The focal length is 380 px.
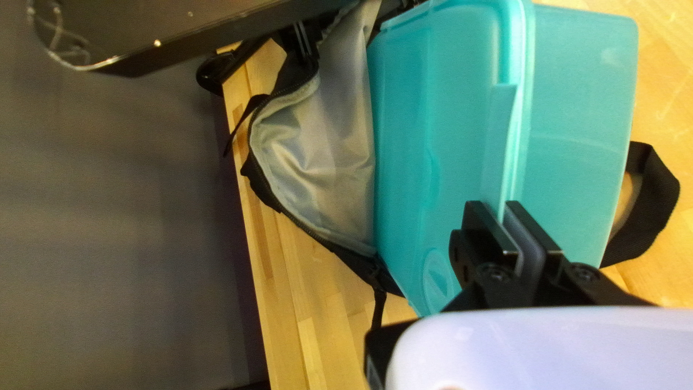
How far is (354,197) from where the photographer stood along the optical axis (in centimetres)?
29.5

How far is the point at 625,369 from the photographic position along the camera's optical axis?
0.068m

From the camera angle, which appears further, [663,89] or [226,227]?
[226,227]

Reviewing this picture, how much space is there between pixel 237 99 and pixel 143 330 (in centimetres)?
38.5

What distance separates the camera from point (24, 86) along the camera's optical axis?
54.4 cm

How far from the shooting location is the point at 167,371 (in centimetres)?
57.1

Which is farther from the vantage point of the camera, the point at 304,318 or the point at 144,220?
the point at 144,220

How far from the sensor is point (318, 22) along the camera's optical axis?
11.48 inches

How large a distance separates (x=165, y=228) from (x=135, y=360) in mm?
204

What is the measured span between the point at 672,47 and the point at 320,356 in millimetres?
476

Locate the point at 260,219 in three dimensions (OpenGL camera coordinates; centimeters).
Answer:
(-13.0, -2.6, -58.5)

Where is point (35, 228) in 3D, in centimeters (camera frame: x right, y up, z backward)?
(-40.5, -3.5, -49.7)

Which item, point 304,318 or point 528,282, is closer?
point 528,282

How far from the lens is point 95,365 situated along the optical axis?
1.646 feet

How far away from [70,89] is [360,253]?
57.1 cm

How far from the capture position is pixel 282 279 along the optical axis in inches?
21.17

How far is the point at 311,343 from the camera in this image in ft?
1.621

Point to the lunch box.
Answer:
(448, 130)
